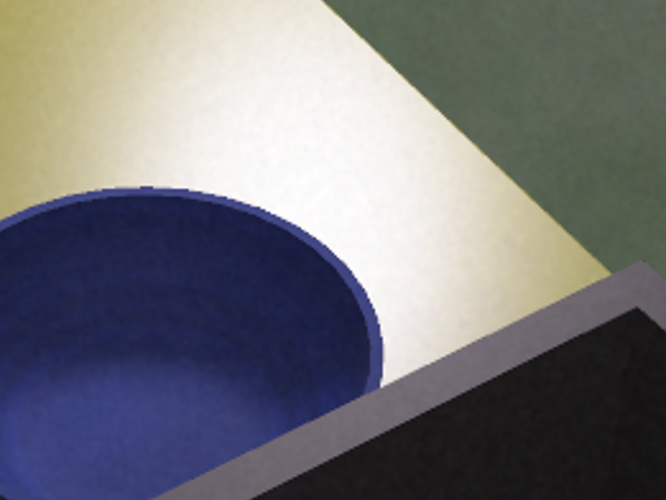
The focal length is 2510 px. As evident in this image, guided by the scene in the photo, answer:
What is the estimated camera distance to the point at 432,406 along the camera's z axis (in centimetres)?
43.1

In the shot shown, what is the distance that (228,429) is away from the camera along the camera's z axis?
584mm

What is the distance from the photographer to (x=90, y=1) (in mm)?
709

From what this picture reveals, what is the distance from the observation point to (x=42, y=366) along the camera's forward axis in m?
0.59

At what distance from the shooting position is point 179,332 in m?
0.60

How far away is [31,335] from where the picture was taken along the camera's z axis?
0.60m
